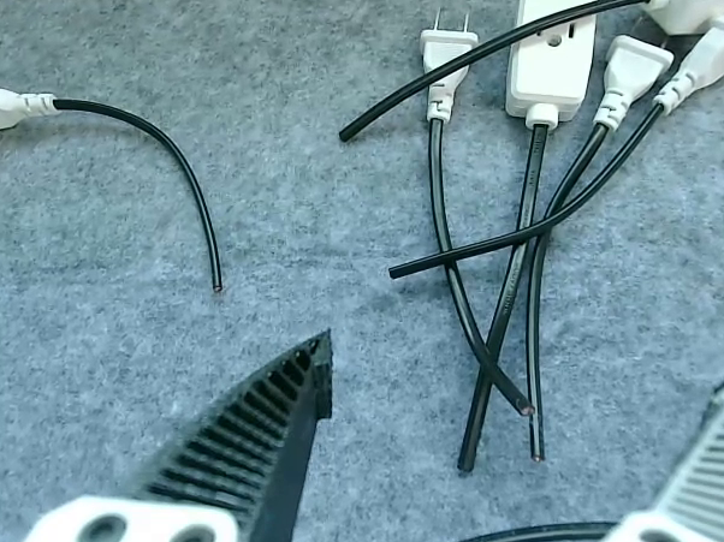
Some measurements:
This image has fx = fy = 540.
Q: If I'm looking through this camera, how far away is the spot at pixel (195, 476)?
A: Estimated at 3.3 inches.
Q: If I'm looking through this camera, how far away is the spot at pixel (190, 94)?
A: Estimated at 9.6 inches.
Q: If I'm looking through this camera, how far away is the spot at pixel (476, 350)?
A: Estimated at 7.1 inches.
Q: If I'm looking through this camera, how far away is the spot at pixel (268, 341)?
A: Estimated at 7.9 inches.
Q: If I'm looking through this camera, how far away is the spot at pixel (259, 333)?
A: Estimated at 8.0 inches.
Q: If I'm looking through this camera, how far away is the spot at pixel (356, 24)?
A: Estimated at 9.7 inches.
